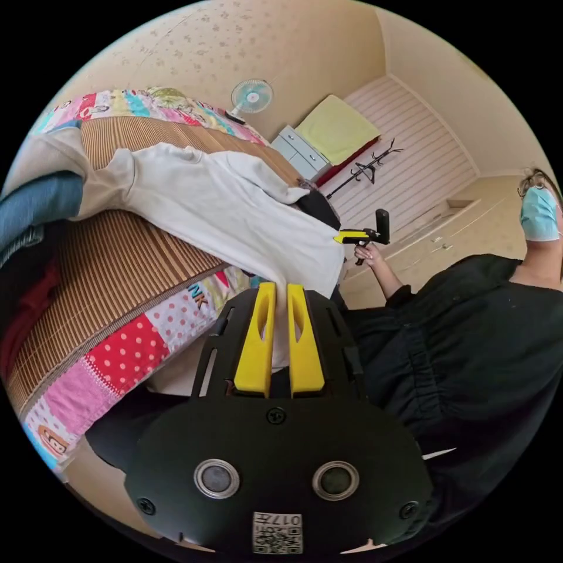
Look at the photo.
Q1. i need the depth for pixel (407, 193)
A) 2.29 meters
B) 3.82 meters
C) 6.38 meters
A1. A)

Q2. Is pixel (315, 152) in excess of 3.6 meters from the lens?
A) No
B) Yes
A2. A)

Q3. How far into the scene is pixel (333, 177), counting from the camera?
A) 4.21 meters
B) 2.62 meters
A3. B)

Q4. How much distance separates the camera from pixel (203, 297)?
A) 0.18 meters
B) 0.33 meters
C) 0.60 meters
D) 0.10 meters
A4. B)

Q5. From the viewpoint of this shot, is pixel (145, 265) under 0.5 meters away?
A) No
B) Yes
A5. B)

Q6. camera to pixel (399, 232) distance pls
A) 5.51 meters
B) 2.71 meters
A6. B)

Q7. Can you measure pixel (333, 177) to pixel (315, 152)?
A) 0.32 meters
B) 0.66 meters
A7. B)

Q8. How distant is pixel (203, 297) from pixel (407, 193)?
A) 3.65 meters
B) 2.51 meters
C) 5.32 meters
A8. A)

